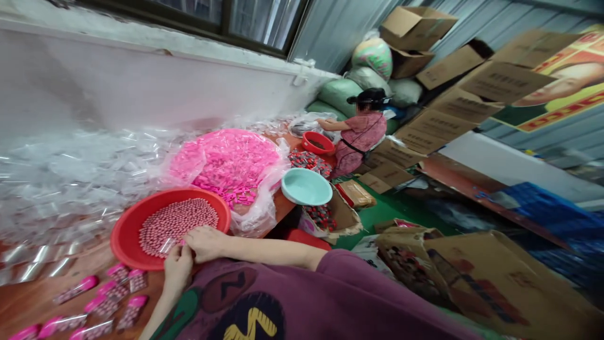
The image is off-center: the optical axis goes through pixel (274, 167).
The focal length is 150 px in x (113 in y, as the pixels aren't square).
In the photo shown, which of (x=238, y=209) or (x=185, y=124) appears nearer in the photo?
(x=238, y=209)

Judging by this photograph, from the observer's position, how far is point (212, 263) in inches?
13.55

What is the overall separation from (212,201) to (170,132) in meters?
0.604

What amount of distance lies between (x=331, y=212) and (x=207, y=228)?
111.3cm

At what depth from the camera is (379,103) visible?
1078 mm

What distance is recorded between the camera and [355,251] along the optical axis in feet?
4.821

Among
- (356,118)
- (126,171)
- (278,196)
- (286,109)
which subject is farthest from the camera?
(286,109)

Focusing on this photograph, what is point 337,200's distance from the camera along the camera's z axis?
3.956 ft

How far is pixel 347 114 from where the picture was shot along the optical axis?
1690 millimetres

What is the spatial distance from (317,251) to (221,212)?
1.383 feet

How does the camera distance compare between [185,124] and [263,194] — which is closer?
[263,194]

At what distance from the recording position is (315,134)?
133.7cm

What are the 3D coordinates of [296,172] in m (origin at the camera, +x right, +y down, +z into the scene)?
(0.144, 0.046, 0.956)

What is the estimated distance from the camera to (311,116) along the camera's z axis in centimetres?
149.6

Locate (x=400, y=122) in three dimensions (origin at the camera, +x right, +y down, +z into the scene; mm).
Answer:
(2026, -954, 2386)

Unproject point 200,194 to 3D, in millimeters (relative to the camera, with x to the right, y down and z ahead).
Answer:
(-316, 155, 639)

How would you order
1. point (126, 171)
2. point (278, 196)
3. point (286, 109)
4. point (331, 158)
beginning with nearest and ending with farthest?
point (126, 171) → point (278, 196) → point (331, 158) → point (286, 109)

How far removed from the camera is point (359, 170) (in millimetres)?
2428

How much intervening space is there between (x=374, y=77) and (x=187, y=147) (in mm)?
1958

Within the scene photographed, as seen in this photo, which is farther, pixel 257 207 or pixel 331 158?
pixel 331 158

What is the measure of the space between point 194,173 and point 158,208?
221mm

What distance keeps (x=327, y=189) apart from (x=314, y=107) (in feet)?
5.050

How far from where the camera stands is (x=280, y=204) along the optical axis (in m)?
0.799
